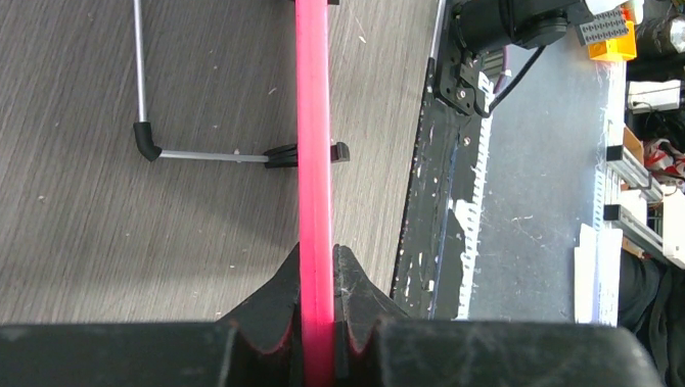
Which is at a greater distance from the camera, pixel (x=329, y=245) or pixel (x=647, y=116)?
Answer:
Pixel (x=647, y=116)
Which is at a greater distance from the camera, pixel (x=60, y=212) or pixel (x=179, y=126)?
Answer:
Pixel (x=179, y=126)
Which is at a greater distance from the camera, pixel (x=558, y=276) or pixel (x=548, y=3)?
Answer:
Pixel (x=558, y=276)
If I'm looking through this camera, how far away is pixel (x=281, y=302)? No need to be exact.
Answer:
4 inches
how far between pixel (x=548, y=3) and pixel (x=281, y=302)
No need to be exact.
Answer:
17 inches
